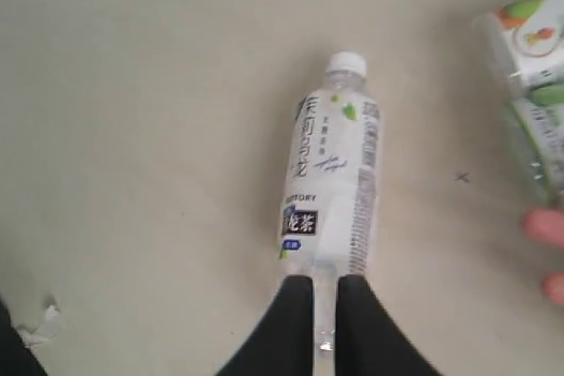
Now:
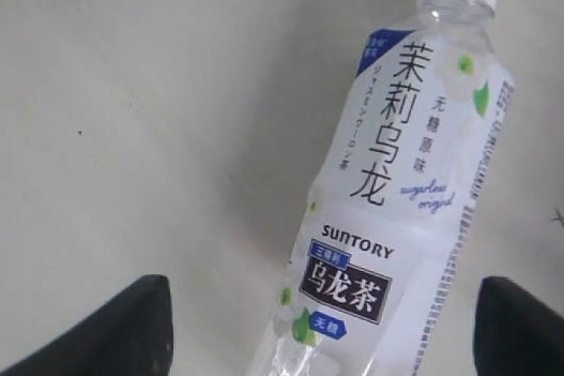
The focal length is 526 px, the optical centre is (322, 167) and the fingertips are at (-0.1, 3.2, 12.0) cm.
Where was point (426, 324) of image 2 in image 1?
[351, 235]
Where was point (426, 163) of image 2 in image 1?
[325, 149]
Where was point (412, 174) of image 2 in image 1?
[318, 156]
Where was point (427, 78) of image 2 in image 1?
[317, 110]
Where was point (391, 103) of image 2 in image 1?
[303, 128]
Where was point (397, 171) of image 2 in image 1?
[311, 157]
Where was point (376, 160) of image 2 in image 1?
[300, 156]
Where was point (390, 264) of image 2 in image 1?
[315, 203]
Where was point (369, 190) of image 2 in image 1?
[299, 171]
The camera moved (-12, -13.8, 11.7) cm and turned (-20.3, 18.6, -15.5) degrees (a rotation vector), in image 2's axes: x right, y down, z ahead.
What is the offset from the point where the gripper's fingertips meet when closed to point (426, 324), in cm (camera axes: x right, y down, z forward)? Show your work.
Same point in image 1: (351, 235)
Lens distortion: small
With the camera's turn undone = (351, 235) rotated by (20.3, -18.6, 15.5) degrees = (182, 27)
Parallax in y = 27 - 324 = -297 px
Pixels from centre = 27 - 167 = -140 px
Depth = (focal length * move down - pixels from centre * move ahead) / parallax = (526 * (-13.8) - (-140) * 11.7) / (-297) = (-7258.8 - (-1638)) / (-297) = -5620.8 / (-297) = 18.9 cm
Right of the camera = (x - centre x) * depth / focal length = (426 - 322) * 18.9 / 526 = 3.7 cm
Down from the camera = (y - centre y) * depth / focal length = (324 - 167) * 18.9 / 526 = 5.6 cm
From the fingertips = (right, down, depth) - fingertips = (3.7, 5.6, 18.9) - (-0.1, 3.2, 12.0) = (3.8, 2.4, 6.9) cm
Between the fingers? no
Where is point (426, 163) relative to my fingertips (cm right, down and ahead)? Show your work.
Same point in image 1: (325, 149)
Lens distortion: small
With the camera's turn undone = (325, 149) rotated by (20.3, -18.6, 15.5) degrees = (175, -78)
Parallax in x = 175 - 426 = -251 px
Pixels from centre = 175 - 322 = -147 px
Depth = (focal length * move right - pixels from centre * move ahead) / parallax = (526 * (-12) - (-147) * 11.7) / (-251) = (-6312 - (-1719.9)) / (-251) = -4592.1 / (-251) = 18.3 cm
Right of the camera = (x - centre x) * depth / focal length = (426 - 322) * 18.3 / 526 = 3.6 cm
Down from the camera = (y - centre y) * depth / focal length = (163 - 167) * 18.3 / 526 = -0.1 cm
From the fingertips = (right, down, depth) - fingertips = (3.6, -0.1, 18.3) - (-0.1, 3.2, 12.0) = (3.7, -3.3, 6.3) cm
Between the fingers? no
